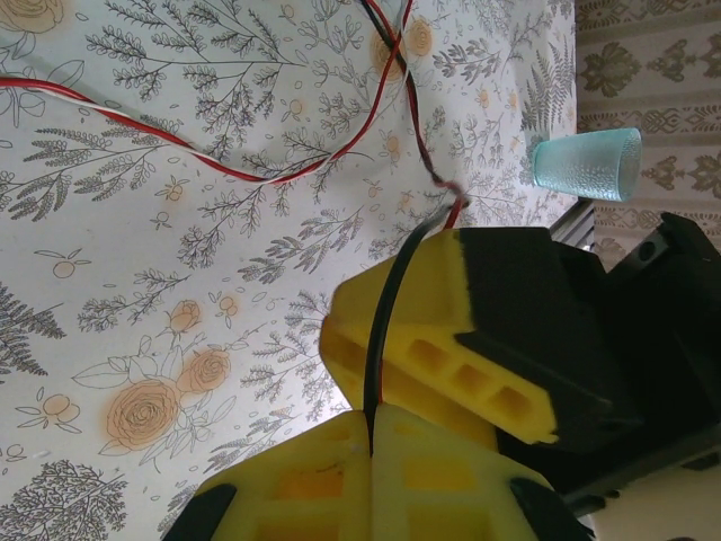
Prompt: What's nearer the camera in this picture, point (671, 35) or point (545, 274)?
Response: Point (545, 274) is nearer the lens.

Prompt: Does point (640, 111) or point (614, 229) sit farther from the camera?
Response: I'd go with point (614, 229).

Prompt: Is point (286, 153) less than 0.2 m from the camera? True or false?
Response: false

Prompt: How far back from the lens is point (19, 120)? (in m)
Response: Approximately 0.184 m.

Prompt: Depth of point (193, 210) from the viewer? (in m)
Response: That's 0.244 m.

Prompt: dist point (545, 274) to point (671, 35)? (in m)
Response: Estimated: 0.585 m.

